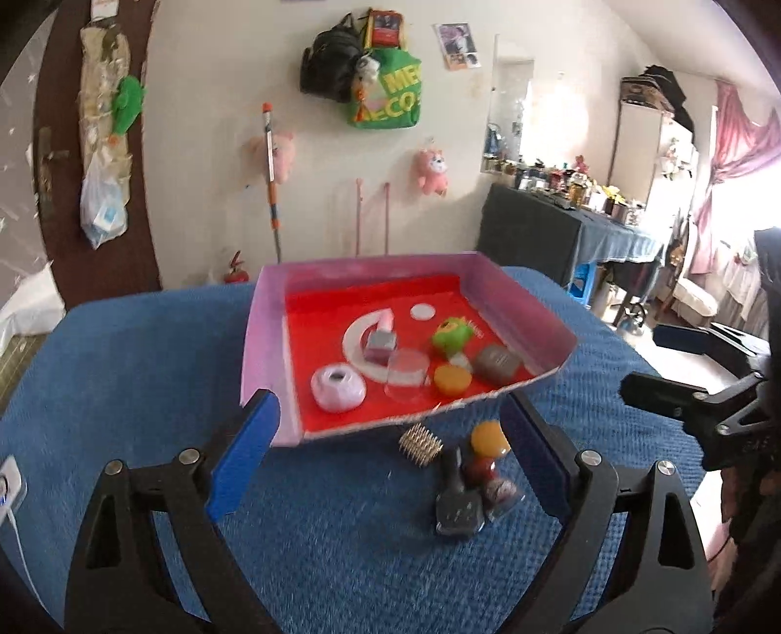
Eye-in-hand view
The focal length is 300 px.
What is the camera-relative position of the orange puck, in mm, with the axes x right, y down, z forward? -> 63, 65, 282
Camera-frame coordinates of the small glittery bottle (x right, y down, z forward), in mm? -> 79, 127, 174
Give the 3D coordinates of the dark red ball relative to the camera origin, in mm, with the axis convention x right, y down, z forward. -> 68, 118, 196
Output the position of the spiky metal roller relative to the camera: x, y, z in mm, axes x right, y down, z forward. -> 25, 101, 217
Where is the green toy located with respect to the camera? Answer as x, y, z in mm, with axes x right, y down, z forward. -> 69, 26, 320
